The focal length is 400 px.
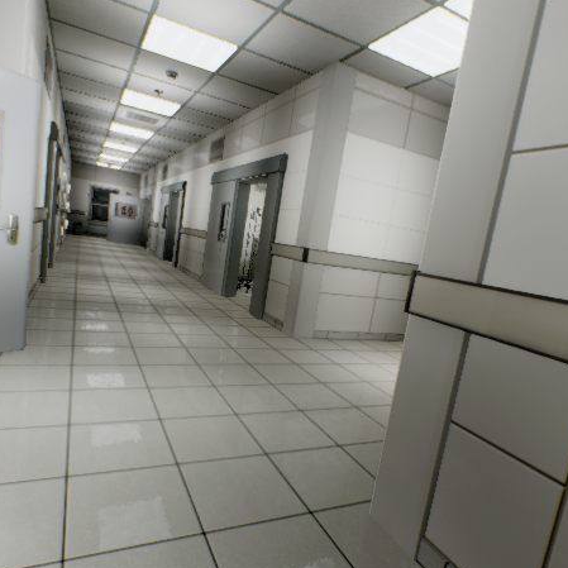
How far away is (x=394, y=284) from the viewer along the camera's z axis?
18.8 ft

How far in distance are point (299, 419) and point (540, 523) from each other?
1.69 m

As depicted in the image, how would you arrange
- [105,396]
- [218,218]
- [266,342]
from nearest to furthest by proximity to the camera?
[105,396] < [266,342] < [218,218]

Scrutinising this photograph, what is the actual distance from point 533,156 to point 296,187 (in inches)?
164

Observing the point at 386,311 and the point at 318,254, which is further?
the point at 386,311

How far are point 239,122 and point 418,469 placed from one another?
7.21 m

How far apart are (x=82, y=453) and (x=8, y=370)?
4.27 ft

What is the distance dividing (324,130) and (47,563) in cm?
466

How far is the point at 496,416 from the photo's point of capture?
1.39 meters

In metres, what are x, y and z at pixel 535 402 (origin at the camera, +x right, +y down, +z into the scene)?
(0.80, 0.38, 1.28)

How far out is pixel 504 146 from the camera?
145 centimetres

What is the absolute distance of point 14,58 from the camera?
3.05 metres

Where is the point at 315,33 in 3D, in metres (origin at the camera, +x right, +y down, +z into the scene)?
(0.32, -2.52, 4.22)

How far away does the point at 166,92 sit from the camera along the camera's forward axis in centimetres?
682

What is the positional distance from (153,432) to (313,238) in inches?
128

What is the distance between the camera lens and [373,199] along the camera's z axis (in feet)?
17.6

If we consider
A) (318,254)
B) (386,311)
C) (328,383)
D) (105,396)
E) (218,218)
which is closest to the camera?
(105,396)

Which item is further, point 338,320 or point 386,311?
point 386,311

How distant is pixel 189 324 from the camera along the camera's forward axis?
4.99 metres

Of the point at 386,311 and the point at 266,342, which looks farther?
the point at 386,311

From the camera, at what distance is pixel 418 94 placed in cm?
534

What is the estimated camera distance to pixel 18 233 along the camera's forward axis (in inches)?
118

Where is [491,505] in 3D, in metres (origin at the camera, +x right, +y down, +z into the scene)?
(0.71, 0.77, 1.37)
